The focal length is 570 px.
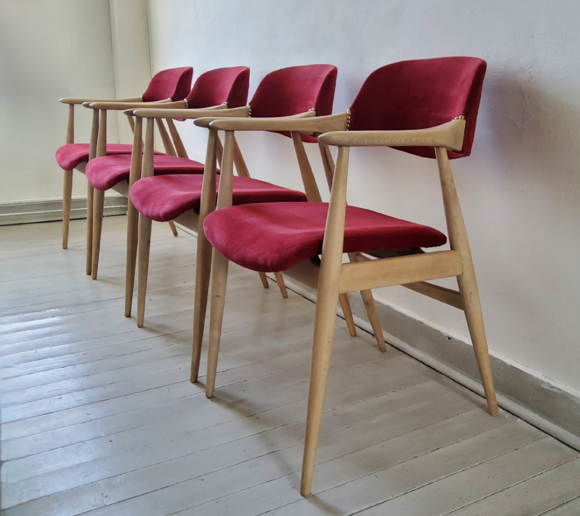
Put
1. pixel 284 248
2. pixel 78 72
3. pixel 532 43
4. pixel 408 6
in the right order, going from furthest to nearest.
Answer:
pixel 78 72 > pixel 408 6 > pixel 532 43 > pixel 284 248

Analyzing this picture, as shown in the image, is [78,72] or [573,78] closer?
[573,78]

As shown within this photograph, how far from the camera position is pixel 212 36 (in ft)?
9.08

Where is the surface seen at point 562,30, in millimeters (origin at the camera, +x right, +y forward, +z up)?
(569, 1185, 476)

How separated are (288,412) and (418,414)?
313 millimetres

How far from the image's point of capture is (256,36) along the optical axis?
2391mm

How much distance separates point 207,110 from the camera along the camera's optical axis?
1.82m

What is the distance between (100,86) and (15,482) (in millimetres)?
2964

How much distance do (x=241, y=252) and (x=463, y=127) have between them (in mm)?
549

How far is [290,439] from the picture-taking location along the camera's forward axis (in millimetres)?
1266

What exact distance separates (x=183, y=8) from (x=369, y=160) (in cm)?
181

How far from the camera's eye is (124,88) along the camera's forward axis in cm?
356

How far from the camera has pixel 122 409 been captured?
1386 mm

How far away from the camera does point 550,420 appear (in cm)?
131

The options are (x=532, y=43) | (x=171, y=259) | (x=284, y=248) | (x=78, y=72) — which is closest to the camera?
(x=284, y=248)

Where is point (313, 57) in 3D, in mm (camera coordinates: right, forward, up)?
(84, 2016, 711)

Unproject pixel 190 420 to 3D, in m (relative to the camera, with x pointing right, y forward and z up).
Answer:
(-0.24, 1.34, -0.38)

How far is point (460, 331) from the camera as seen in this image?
5.13ft

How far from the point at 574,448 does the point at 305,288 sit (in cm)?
118

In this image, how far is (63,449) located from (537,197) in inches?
46.9

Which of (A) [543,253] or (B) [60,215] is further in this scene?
(B) [60,215]

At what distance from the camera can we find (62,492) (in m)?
1.09

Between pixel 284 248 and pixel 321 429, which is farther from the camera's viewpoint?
pixel 321 429
